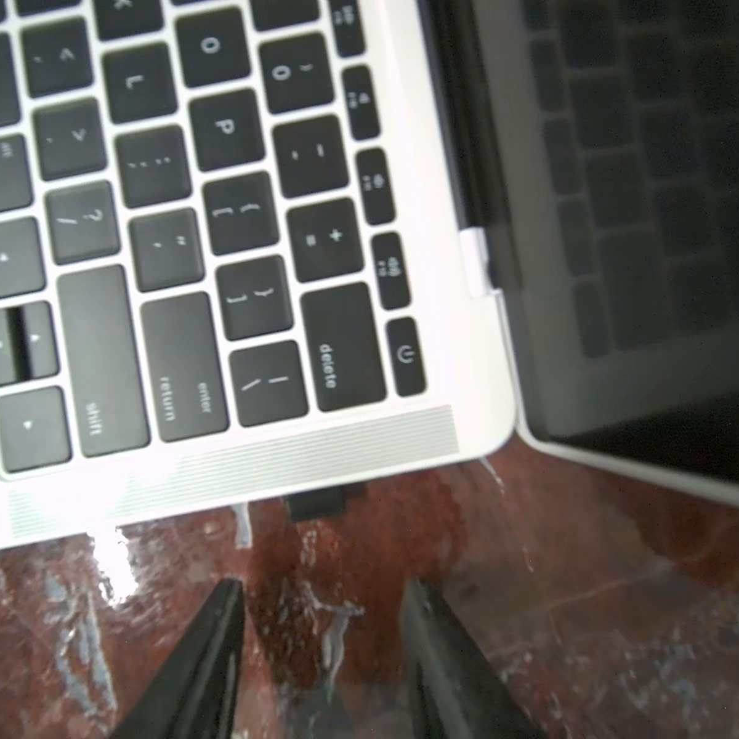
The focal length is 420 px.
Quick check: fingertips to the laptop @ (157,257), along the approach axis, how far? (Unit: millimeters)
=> 35 millimeters
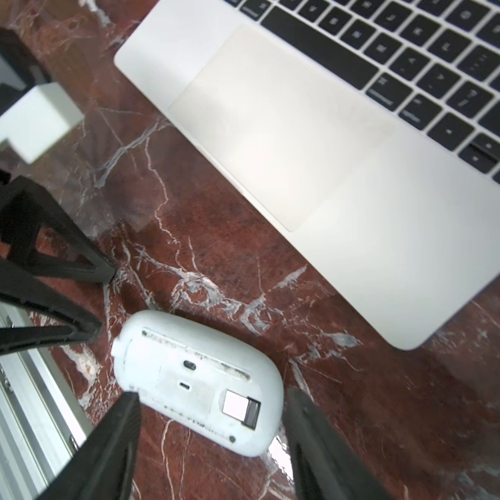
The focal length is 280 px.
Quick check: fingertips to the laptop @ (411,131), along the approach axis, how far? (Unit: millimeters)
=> 111 millimeters
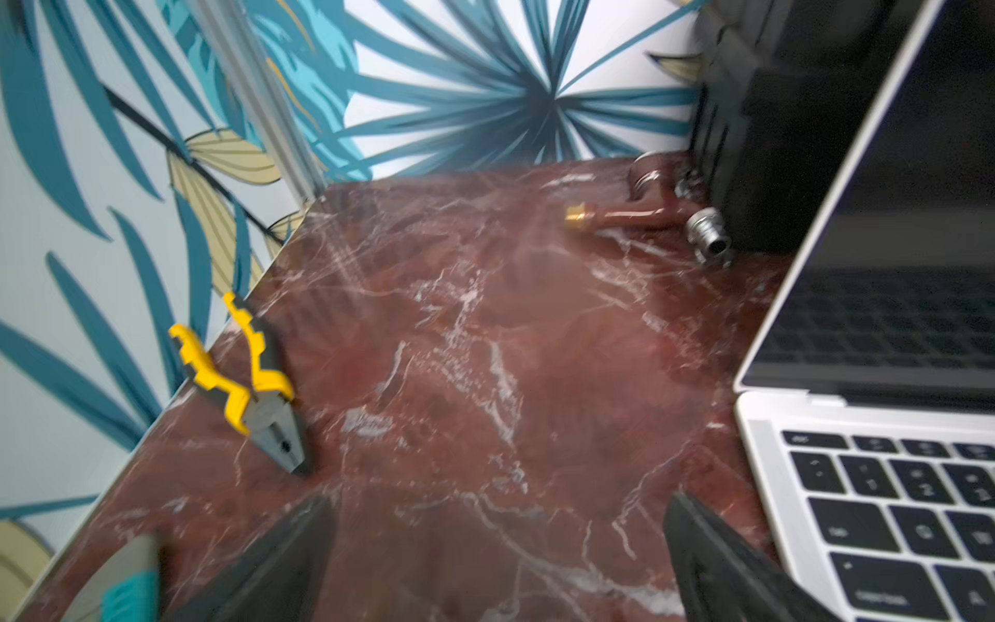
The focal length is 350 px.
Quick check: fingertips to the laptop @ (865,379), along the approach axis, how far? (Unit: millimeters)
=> 66 millimeters
